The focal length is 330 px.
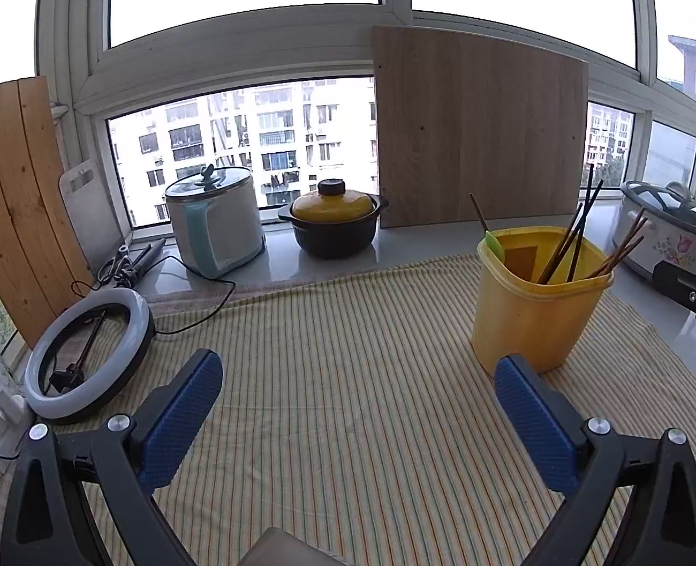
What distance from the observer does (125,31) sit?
39.1cm

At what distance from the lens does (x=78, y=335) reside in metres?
0.408

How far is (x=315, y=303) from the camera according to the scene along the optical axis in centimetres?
46.6

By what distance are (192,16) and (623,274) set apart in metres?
0.978

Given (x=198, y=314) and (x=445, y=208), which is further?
(x=445, y=208)

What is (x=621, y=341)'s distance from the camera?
0.351 metres

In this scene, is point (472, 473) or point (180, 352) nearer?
point (472, 473)

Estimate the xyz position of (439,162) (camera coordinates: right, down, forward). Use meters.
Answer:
(0.183, -0.239, 0.609)

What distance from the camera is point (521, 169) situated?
63.7cm

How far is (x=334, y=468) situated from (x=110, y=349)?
0.342 m

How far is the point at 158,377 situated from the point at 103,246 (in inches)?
15.14

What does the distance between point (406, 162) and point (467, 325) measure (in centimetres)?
34.8

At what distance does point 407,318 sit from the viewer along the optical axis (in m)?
0.433

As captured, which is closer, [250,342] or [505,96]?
[250,342]

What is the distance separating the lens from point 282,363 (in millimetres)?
378

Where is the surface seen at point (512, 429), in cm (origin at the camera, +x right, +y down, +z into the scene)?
(16.3, 15.0, 28.0)

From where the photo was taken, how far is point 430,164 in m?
0.609

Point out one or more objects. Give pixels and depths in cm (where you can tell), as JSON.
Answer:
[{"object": "white kettle-like pot", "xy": [214, 222], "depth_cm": 48.1}, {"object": "cloth", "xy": [343, 404], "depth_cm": 32.8}, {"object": "yellow-lidded casserole", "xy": [335, 222], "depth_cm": 52.4}, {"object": "ring light", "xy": [86, 351]}, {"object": "leaning wooden board", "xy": [477, 136], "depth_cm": 58.8}]
